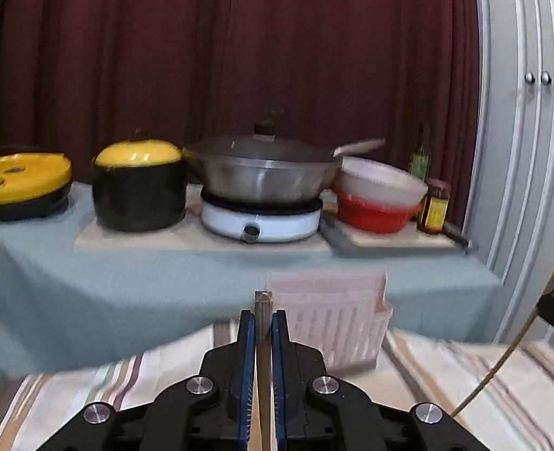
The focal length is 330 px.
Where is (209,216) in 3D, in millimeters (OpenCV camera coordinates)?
(-130, -19, 636)

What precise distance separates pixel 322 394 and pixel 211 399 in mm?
27

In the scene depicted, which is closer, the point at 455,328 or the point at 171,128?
the point at 455,328

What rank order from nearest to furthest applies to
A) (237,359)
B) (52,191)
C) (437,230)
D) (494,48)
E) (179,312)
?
(237,359) < (179,312) < (52,191) < (437,230) < (494,48)

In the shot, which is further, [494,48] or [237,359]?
[494,48]

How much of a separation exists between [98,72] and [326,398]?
1.088m

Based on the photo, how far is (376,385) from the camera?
43.9 centimetres

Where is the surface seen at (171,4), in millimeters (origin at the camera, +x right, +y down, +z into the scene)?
(-306, -669, 796)

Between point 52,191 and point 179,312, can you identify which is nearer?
point 179,312

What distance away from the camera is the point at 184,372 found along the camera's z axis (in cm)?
45.2

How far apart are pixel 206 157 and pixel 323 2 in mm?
717

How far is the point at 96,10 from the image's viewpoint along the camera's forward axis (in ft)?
2.451

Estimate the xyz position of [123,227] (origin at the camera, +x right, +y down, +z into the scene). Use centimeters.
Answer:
(-30.7, 0.2, 61.0)

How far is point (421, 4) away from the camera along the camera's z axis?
2.810ft

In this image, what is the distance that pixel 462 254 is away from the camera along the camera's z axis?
0.717 m

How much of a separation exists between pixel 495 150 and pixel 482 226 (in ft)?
0.867

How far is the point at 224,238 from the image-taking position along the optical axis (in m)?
0.652

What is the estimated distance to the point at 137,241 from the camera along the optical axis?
23.50 inches

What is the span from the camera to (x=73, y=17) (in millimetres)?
718

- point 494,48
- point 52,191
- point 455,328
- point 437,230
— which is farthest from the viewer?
point 494,48

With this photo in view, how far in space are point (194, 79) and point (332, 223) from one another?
0.603 m

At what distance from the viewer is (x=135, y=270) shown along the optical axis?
540 mm

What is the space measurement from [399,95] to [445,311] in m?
0.737
